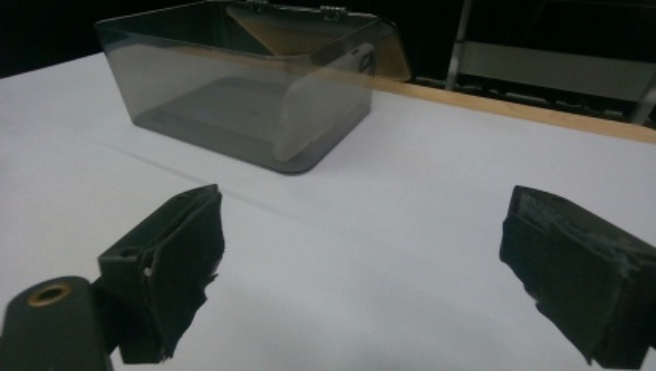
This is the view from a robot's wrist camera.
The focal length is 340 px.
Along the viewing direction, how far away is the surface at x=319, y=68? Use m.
It's 0.256 metres away.

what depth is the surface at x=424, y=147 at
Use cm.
It's about 32.2 centimetres away.

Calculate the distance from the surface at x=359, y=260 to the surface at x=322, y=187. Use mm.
It's about 78 millimetres.

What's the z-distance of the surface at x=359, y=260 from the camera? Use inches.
That's 8.3 inches.

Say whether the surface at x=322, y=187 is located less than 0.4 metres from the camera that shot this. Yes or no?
yes

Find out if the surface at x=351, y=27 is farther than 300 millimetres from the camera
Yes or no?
yes

